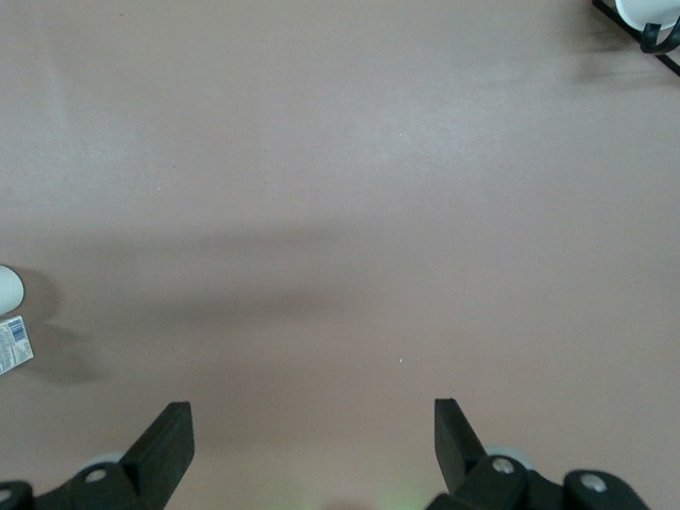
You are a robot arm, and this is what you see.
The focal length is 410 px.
In this image, the depth of the spot at (532, 89) is roughly fifty-four centimetres.
The range from the camera to the spot at (302, 117) is fifty-six centimetres.
When the spot at (31, 462) and the spot at (574, 60) are compared by camera distance, the farther is the spot at (31, 462).
As the crow flies, the spot at (228, 186) to the spot at (657, 231) is sixty-one centimetres.
In this image, the depth of the spot at (657, 231) is roughly fifty-seven centimetres.
The range from the camera to the spot at (286, 441) is sixty-seven centimetres.
The range from the camera to the spot at (228, 186) is fifty-nine centimetres.
